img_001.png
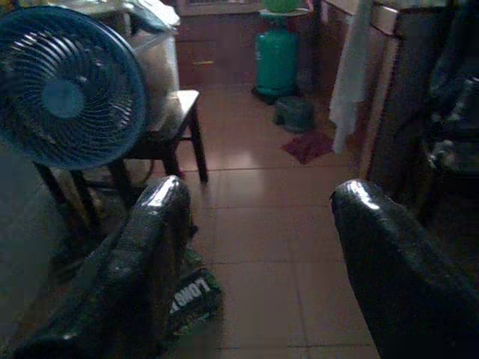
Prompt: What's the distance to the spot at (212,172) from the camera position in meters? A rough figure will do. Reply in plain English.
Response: 1.32 meters or so.

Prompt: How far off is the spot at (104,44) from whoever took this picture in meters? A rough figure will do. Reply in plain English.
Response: It's about 0.45 meters away.

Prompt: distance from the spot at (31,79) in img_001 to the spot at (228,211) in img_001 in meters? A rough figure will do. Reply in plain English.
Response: Close to 0.78 meters.

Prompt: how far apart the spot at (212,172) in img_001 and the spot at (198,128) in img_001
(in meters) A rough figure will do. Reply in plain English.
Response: Close to 0.24 meters.

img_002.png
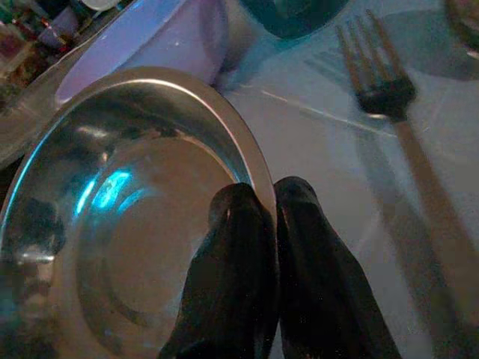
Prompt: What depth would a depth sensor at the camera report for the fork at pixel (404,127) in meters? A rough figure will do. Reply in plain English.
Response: 0.12 meters, roughly.

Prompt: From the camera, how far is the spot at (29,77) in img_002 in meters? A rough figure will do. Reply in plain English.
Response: I'd say 0.87 meters.

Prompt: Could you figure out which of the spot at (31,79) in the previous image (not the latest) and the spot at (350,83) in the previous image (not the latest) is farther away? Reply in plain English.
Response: The spot at (350,83) in the previous image (not the latest), I'd say.

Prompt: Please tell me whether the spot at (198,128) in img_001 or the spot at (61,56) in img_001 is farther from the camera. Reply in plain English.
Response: The spot at (198,128) in img_001 is the farther one.

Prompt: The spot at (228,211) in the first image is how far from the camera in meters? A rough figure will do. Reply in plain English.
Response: Approximately 1.13 meters.

